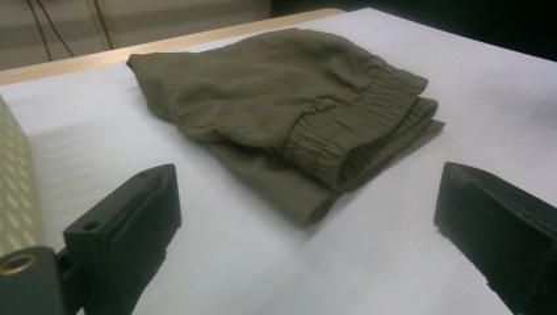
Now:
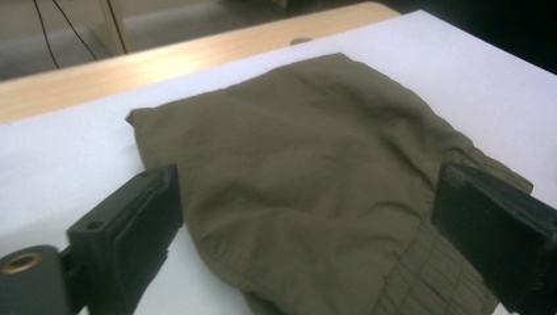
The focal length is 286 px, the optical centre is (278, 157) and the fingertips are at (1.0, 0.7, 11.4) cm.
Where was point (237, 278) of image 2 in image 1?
[204, 128]
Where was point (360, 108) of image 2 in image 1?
[305, 54]
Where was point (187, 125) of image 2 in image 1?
[171, 61]
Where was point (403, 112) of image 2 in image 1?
[334, 48]
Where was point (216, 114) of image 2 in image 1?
[194, 58]
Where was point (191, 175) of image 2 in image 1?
[173, 81]
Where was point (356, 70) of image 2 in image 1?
[303, 31]
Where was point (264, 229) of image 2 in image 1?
[224, 106]
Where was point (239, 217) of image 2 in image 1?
[208, 102]
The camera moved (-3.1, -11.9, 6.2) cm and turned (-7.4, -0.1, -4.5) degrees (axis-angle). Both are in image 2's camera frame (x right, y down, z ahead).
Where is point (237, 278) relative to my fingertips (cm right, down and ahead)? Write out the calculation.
In image 1: (204, 128)
Lens distortion: small
Corrected for the turn = (204, 128) rotated by (7.4, 0.1, 4.5) degrees = (207, 84)
Shift in y = 84 - 278 = -194 px
Pixels from centre = 84 - 157 = -73 px
Depth = (focal length * move down - pixels from centre * move ahead) / shift = (286 * (-11.9) - (-73) * 6.2) / (-194) = (-3403.4 - (-452.6)) / (-194) = -2950.8 / (-194) = 15.2 cm
Right of the camera = (x - centre x) * depth / focal length = (237 - 278) * 15.2 / 286 = -2.2 cm
Down from the camera = (y - centre y) * depth / focal length = (278 - 157) * 15.2 / 286 = 6.4 cm
Offset = (right, down, depth) - fingertips = (-2.2, 6.4, 15.2) - (1.0, 0.7, 11.4) = (-3.2, 5.7, 3.8) cm
Would the fingertips close on that exact spot? no
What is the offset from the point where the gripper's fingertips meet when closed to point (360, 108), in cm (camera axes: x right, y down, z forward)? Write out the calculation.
In image 1: (305, 54)
Lens distortion: small
Corrected for the turn = (305, 54) rotated by (7.4, 0.1, 4.5) degrees = (317, 13)
Shift in y = 13 - 108 = -95 px
Pixels from centre = 13 - 157 = -144 px
Depth = (focal length * move down - pixels from centre * move ahead) / shift = (286 * (-11.9) - (-144) * 6.2) / (-95) = (-3403.4 - (-892.8)) / (-95) = -2510.6 / (-95) = 26.4 cm
Right of the camera = (x - centre x) * depth / focal length = (360 - 278) * 26.4 / 286 = 7.6 cm
Down from the camera = (y - centre y) * depth / focal length = (108 - 157) * 26.4 / 286 = -4.5 cm
Offset = (right, down, depth) - fingertips = (7.6, -4.5, 26.4) - (1.0, 0.7, 11.4) = (6.6, -5.2, 15.0) cm
Would the fingertips close on that exact spot? no
